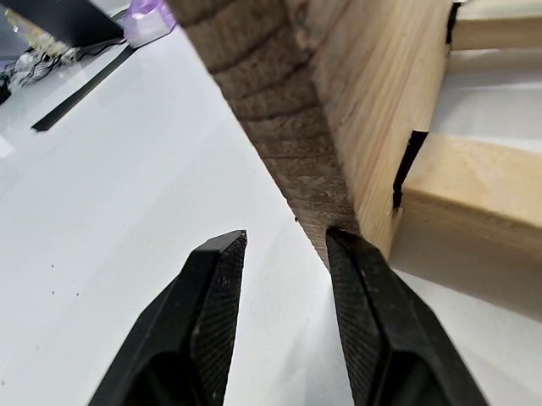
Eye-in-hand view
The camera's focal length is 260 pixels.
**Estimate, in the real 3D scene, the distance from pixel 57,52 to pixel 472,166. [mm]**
1063

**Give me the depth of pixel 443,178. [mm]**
110

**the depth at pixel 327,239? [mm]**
93

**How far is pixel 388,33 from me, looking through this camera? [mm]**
73

